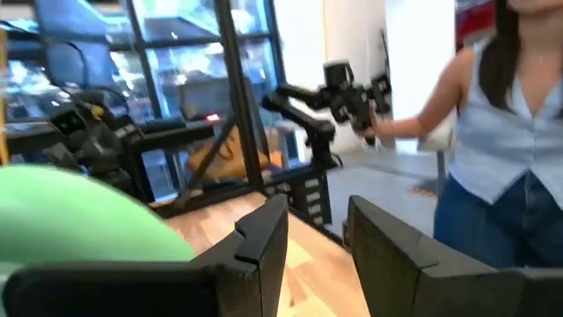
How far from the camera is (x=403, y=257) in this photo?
0.064 metres

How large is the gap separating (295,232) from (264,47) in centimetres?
296.0

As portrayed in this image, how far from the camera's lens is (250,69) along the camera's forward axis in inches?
125.09

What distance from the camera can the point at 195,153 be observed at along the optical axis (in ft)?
5.203

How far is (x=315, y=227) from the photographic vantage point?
0.591m

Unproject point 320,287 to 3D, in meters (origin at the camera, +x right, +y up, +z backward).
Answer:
(0.052, -0.179, -0.402)

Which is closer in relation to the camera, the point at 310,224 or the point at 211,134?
the point at 310,224

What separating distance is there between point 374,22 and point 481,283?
3789 mm

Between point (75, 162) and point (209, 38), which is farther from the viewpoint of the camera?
point (209, 38)

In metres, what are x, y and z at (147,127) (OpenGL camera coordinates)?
(-0.526, 0.132, -1.089)

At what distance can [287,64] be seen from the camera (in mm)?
3272

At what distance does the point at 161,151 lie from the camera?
110.4 centimetres

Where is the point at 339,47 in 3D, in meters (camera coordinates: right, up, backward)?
(0.655, 1.343, -3.333)

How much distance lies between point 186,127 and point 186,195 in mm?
454

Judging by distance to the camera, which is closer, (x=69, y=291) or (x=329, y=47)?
(x=69, y=291)

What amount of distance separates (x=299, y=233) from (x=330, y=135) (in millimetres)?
461

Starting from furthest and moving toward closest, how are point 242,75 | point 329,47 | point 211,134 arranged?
point 329,47 > point 211,134 > point 242,75

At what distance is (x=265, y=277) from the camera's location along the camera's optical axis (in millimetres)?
65

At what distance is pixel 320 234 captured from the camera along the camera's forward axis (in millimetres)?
555

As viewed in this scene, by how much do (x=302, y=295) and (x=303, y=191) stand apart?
0.559 m

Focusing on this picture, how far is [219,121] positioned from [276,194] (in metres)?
0.528

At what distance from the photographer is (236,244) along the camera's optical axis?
0.222ft

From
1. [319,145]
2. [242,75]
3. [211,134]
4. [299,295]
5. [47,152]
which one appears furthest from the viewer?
[211,134]
